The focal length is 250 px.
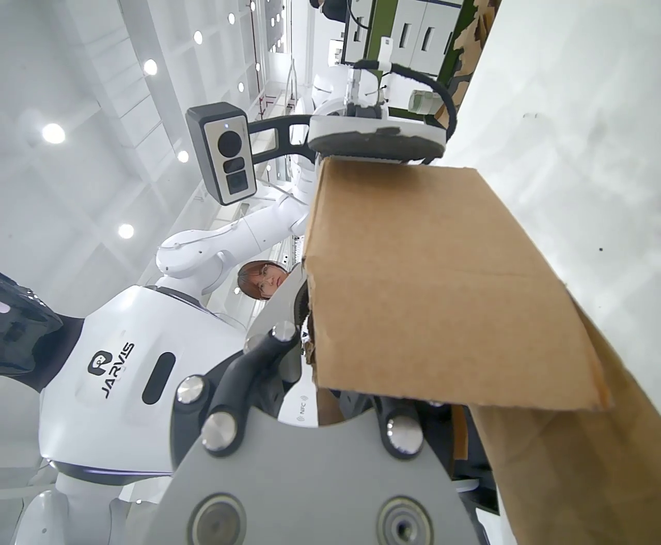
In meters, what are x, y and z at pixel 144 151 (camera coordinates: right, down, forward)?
(-2.923, -1.848, 3.916)

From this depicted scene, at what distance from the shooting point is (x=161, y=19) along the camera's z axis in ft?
11.05

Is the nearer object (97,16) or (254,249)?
(254,249)

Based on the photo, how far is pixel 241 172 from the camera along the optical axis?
0.19m

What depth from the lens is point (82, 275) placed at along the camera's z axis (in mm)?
3465

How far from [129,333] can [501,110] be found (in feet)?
2.00

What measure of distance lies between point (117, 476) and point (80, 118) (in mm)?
4751

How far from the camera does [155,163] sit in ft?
13.59

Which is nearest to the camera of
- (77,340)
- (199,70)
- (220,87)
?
(77,340)

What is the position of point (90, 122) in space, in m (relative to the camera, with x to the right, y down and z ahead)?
(-3.288, -2.015, 3.243)

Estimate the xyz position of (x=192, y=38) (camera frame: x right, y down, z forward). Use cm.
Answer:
(-224.2, -390.9, 397.6)

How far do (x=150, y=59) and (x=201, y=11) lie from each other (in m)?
1.37

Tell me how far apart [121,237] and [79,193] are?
83.6 cm

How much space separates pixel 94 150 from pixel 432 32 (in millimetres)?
4525

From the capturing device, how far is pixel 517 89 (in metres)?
0.29

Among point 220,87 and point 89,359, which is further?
point 220,87

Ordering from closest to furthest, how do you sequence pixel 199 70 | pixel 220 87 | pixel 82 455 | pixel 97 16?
1. pixel 82 455
2. pixel 97 16
3. pixel 199 70
4. pixel 220 87

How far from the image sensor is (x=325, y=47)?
4.59 meters

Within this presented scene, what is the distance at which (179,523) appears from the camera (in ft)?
0.14

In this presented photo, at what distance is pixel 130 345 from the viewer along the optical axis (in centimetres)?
33.0

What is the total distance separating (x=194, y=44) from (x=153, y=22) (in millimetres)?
871

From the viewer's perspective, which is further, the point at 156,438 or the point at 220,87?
the point at 220,87

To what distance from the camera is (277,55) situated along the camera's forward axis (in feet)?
18.08
